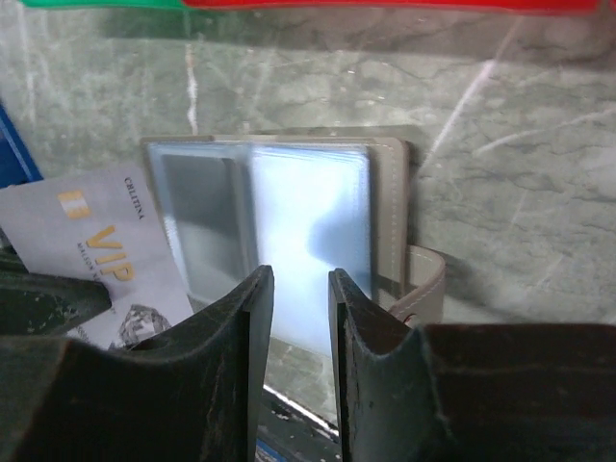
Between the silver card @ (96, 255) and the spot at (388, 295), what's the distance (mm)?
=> 120 mm or so.
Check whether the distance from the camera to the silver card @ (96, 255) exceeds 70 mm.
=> yes
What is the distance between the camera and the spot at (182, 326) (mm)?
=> It's about 87 mm away.
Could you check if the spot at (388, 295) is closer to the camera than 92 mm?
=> no
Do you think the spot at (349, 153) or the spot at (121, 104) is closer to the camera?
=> The spot at (349, 153).
